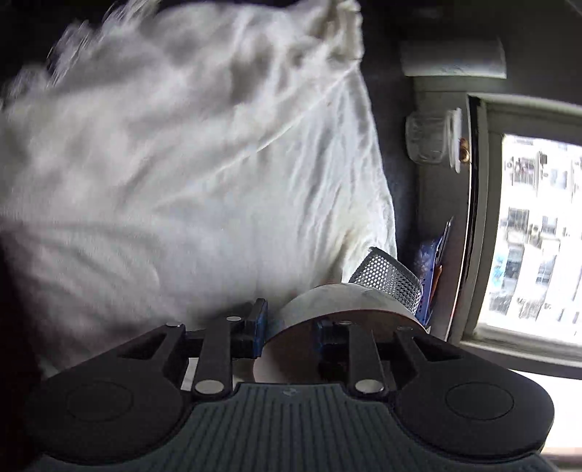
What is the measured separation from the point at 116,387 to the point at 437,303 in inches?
22.38

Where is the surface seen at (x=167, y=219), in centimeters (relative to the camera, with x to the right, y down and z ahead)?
(-5.4, -1.0, 11.2)

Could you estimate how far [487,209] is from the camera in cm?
45.5

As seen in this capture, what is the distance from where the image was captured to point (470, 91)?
337 millimetres

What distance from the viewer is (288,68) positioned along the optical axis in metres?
0.140

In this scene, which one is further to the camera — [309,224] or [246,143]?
[309,224]

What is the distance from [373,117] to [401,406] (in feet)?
0.939

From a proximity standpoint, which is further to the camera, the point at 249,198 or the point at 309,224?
the point at 309,224

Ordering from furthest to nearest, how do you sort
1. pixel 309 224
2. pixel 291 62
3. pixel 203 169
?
pixel 309 224, pixel 291 62, pixel 203 169

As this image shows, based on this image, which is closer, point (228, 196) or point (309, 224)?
point (228, 196)

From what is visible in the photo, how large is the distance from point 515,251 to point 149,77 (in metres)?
0.681

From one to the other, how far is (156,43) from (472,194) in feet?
1.776

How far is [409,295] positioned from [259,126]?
17.3cm

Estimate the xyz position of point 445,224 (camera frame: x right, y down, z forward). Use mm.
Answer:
(289, -31, 443)

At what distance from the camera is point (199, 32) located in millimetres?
94

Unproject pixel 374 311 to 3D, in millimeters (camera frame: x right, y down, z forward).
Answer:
(45, 37, 136)

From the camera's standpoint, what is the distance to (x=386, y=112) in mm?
298

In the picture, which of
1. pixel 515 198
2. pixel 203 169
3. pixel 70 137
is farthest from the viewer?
pixel 515 198

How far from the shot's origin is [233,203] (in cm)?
14.0

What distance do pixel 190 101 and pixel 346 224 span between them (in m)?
0.177

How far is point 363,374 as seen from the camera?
65mm

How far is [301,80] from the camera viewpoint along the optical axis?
15.0 centimetres

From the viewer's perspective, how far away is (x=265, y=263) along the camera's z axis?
0.167 metres
